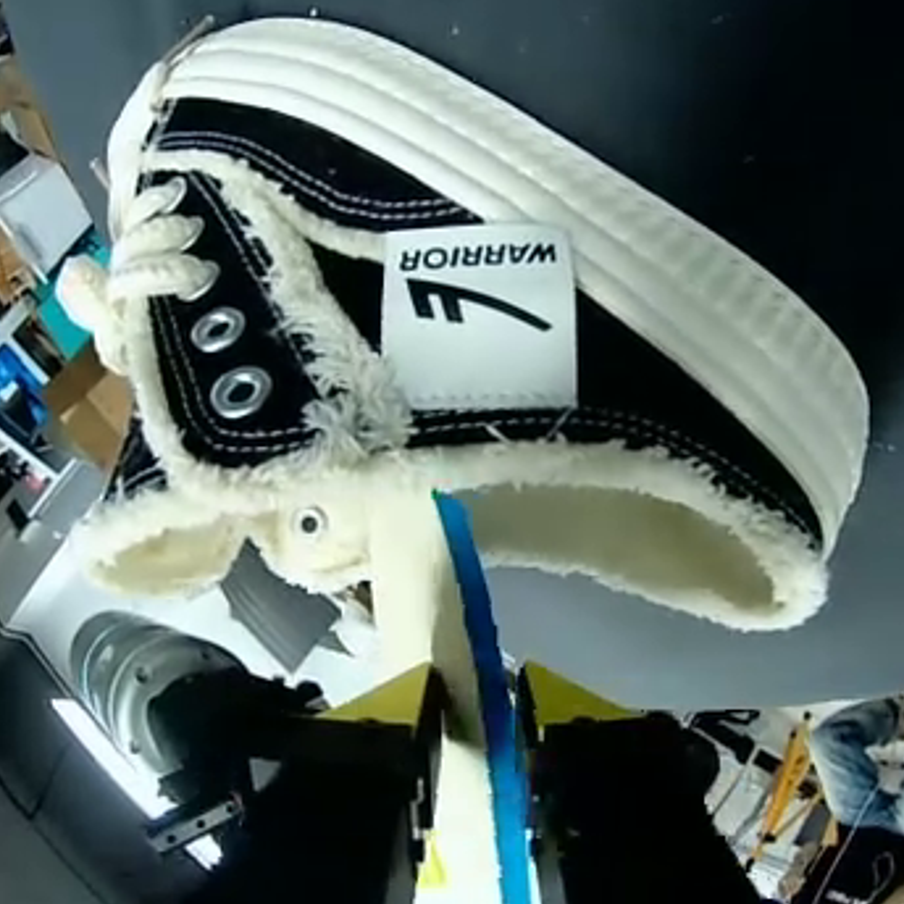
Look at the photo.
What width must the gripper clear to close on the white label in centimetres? The estimated width of the white label is 3.3 cm.
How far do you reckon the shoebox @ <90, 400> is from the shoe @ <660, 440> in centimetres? The real-world distance between the shoebox @ <90, 400> and the shoe @ <660, 440> is approximately 201.7 cm.
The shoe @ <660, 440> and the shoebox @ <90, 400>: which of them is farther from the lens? Looking at the shoe @ <660, 440> and the shoebox @ <90, 400>, the one further back is the shoebox.
